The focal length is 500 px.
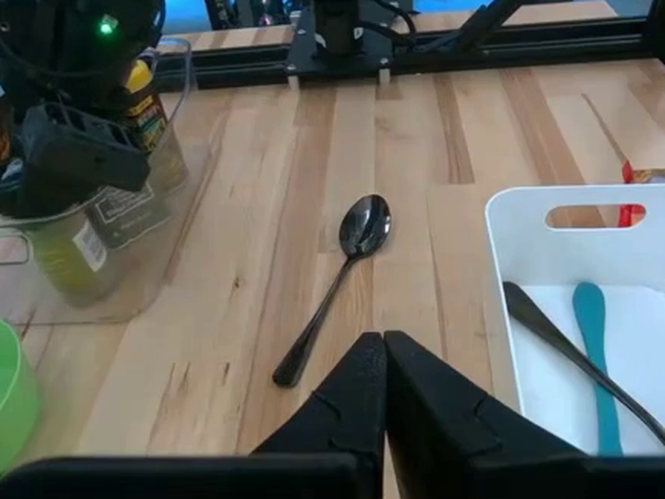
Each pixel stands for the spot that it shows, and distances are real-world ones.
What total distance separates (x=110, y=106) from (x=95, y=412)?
18.9 centimetres

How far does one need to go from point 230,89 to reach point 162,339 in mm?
377

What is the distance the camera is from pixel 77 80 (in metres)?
0.284

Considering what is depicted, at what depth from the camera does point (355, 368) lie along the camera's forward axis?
0.275 ft

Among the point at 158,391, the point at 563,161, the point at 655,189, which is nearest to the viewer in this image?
the point at 655,189

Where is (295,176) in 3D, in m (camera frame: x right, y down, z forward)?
(-0.034, -0.068, 0.468)

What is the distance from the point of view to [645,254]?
0.309 metres

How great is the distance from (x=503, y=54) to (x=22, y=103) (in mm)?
497

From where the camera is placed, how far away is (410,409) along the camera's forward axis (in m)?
0.078

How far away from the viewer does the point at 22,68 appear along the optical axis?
0.903ft

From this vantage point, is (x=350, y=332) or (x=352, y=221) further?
(x=352, y=221)

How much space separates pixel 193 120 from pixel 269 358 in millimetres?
350

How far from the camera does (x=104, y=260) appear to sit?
0.365 meters

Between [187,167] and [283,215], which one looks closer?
[283,215]

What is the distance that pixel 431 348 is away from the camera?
31.5 cm

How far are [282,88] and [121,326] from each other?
1.188 feet

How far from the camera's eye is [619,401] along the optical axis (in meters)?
0.269

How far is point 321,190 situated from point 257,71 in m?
0.244

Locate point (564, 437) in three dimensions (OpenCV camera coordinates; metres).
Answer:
(0.126, 0.101, 0.260)

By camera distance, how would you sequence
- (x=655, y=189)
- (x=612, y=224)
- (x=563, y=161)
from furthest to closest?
(x=563, y=161) → (x=612, y=224) → (x=655, y=189)

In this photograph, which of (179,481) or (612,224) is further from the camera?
(612,224)

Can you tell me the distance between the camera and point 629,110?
0.489 metres

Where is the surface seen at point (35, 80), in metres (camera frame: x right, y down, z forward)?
(-0.165, -0.094, 0.280)
